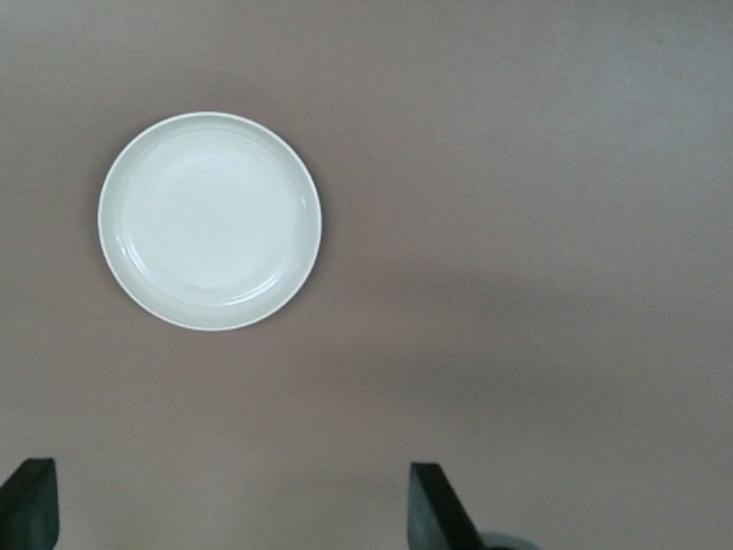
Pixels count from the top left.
How far is the fingertip position from the plate seen at (209, 217)?
Answer: 0.405 m
